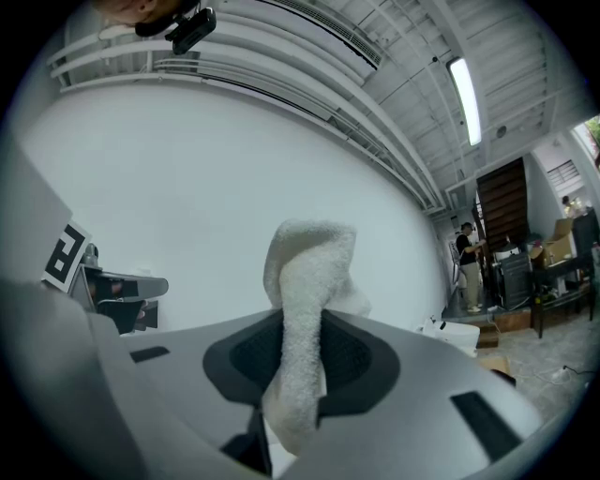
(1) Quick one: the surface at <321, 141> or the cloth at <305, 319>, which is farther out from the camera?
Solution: The surface at <321, 141>.
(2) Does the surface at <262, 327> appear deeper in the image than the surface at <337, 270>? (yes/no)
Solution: No.
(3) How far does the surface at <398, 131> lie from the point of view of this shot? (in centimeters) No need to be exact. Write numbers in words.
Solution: One hundred four centimetres.
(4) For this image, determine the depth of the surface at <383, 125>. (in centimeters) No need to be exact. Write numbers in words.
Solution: One hundred seven centimetres.
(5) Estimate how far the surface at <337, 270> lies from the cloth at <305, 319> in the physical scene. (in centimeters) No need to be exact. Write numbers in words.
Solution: Four centimetres.
